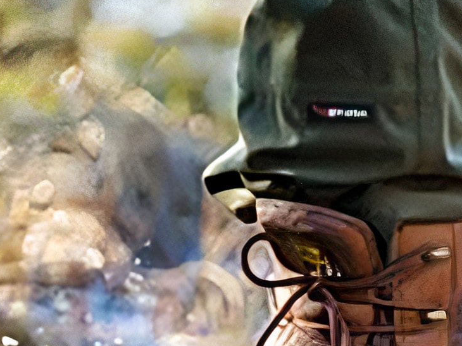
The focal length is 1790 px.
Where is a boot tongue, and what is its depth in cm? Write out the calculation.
Pixel: (318, 240)
Edges: (256, 214), (381, 265)
Size in pixels = √((381 − 256)² + (265 − 214)²) = 135 px
Actual size ≈ 8.3 cm
Distance from the camera = focal length × actual size / size in pixels = 1790 × 8.3 / 135 = 110.1 cm
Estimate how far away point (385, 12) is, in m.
1.057
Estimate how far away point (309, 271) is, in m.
1.131
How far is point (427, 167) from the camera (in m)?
1.091
